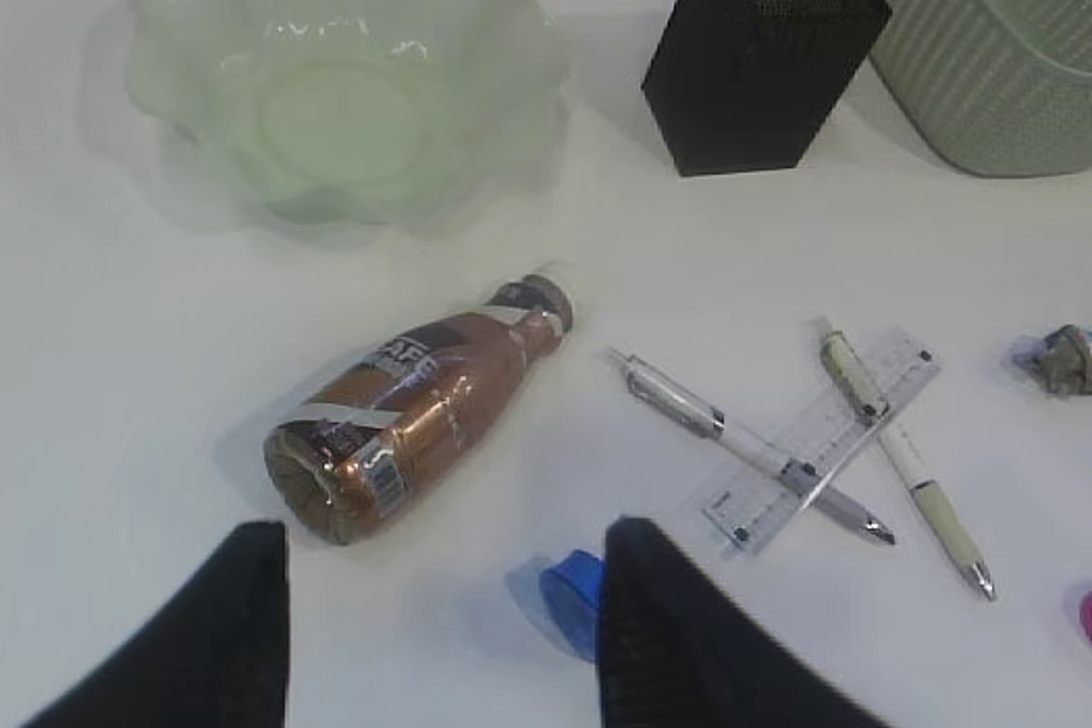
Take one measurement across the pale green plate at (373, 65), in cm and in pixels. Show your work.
Physical size ≈ 21.2 cm
Edges: (133, 50), (567, 74)
Size in the image = √((567 - 133)² + (74 - 50)²) = 435 px
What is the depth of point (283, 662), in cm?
11.4
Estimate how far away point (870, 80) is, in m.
0.635
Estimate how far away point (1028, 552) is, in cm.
46.4
